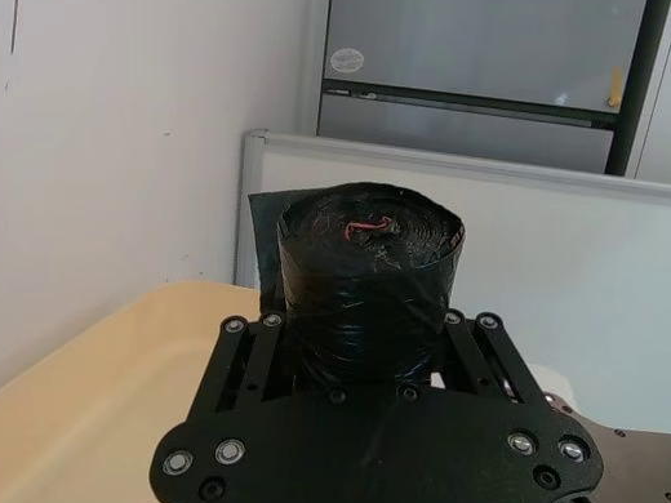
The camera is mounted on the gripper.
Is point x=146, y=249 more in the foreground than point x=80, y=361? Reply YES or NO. NO
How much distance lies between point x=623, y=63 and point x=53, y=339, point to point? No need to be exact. 1117mm
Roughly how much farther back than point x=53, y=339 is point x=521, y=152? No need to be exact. 598mm
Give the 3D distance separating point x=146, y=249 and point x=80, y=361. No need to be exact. 178mm
